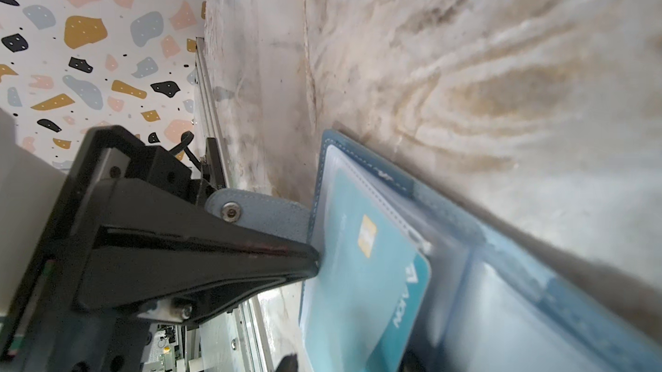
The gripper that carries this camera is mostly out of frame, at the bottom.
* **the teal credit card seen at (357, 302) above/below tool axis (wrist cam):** up: 1 centimetre
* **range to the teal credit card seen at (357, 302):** 10 centimetres
